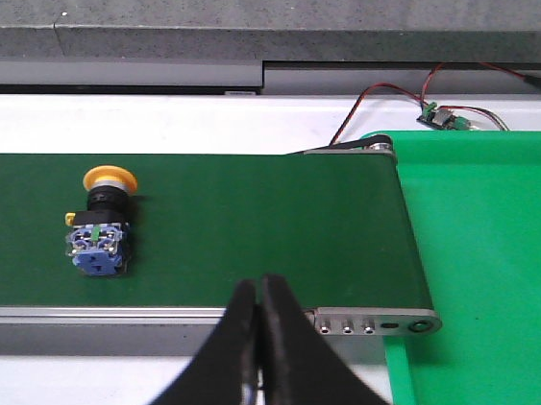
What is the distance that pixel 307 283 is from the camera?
12.64 inches

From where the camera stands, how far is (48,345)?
0.346 meters

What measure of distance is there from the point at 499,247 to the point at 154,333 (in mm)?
297

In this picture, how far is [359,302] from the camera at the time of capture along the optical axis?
311 mm

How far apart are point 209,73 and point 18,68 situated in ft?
0.742

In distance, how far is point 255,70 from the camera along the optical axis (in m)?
0.563

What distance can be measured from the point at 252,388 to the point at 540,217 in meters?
0.450

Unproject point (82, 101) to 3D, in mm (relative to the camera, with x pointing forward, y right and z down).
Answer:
(567, -229, -123)

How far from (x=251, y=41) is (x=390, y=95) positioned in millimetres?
185

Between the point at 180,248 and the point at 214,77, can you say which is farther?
the point at 214,77

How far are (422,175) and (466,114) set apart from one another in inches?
4.92

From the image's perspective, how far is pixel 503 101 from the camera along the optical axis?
57.1 cm

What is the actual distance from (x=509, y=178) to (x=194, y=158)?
311 millimetres

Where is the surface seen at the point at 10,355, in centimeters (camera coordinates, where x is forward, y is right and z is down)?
(35.4, -19.4, 11.4)

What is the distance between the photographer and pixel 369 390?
7.0 cm

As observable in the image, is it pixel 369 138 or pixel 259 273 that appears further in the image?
pixel 369 138

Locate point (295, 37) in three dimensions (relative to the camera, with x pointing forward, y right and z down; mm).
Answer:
(508, 27, -178)

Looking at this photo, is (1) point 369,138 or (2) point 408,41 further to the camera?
(2) point 408,41

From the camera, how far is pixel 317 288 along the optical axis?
319 millimetres

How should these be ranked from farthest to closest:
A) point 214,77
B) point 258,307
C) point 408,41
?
point 214,77 → point 408,41 → point 258,307

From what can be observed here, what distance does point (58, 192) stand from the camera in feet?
1.230

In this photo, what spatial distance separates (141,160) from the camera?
401 millimetres

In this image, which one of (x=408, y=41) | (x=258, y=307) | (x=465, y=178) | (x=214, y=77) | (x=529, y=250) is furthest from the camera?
(x=214, y=77)
